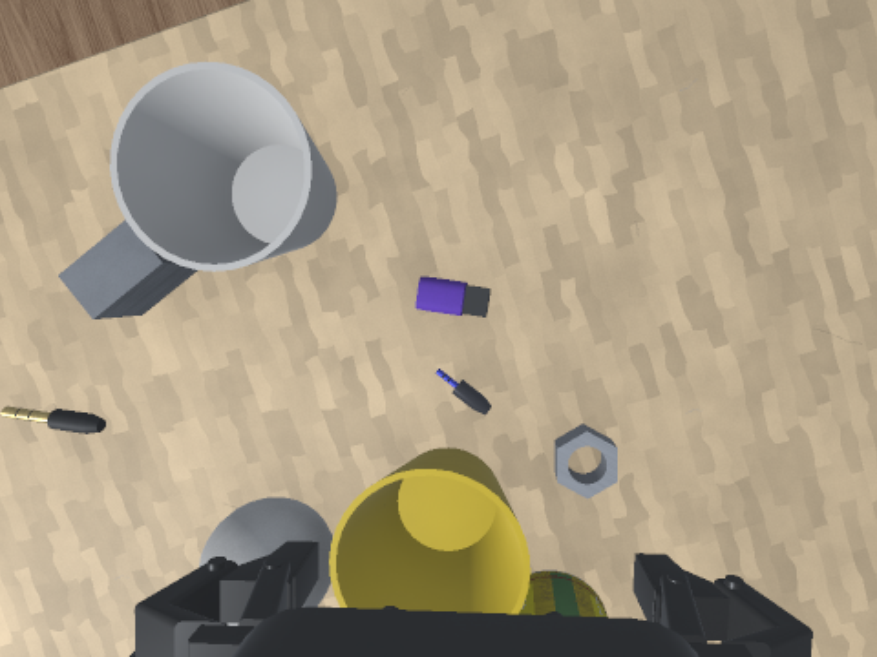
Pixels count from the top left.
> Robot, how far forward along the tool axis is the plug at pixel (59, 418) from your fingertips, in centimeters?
14.7 centimeters
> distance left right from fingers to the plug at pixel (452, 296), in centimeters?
left 1.6 centimeters
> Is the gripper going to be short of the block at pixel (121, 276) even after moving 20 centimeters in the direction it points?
no
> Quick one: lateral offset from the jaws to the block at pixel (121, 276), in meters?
left 0.179 meters
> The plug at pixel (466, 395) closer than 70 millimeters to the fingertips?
no
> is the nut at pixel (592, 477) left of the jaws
no
